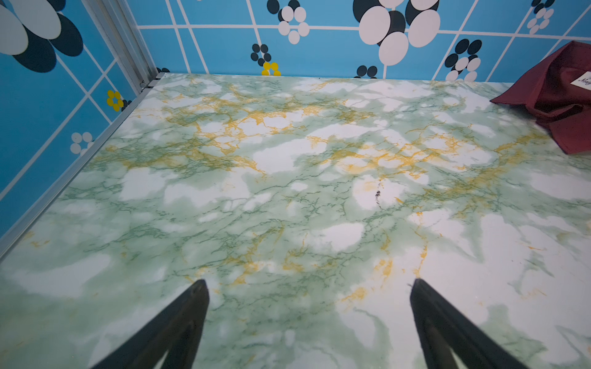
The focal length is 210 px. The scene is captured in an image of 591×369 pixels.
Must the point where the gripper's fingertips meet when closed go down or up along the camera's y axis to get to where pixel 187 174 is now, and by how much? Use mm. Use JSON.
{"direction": "up", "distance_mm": 49}

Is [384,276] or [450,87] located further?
[450,87]

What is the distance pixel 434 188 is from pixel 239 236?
21.5 centimetres

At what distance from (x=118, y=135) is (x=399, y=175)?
34.8 cm

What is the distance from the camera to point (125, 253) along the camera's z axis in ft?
0.56

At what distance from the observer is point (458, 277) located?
17.5 cm

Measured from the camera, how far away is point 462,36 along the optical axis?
15.40 inches

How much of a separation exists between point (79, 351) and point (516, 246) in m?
0.35

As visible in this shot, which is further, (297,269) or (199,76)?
(199,76)

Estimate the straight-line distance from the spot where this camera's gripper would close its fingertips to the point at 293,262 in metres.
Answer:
0.09

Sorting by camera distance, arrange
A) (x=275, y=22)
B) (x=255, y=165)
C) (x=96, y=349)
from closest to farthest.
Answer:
(x=96, y=349) < (x=255, y=165) < (x=275, y=22)

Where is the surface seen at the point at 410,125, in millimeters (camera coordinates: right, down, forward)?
(155, -66, 308)

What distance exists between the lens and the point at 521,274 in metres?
0.18

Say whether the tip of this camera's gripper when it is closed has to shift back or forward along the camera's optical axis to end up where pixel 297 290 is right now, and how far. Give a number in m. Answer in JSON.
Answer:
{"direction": "forward", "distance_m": 0.069}

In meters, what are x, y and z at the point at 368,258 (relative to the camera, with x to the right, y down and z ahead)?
(0.055, 0.070, 0.181)

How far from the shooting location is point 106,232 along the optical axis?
180 millimetres

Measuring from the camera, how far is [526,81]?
346mm

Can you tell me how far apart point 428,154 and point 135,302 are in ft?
1.07

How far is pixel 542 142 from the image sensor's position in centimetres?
29.6

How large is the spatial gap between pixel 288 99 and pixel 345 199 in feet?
0.63

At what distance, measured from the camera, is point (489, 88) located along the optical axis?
15.57 inches

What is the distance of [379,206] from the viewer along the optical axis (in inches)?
8.52

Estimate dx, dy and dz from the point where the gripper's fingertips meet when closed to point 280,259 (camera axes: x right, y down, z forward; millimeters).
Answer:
(-21, 19, 83)

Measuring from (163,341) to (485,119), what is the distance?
440 millimetres

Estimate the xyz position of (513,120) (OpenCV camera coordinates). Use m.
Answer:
(0.332, -0.077, 0.330)

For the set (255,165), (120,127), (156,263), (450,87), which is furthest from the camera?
(450,87)
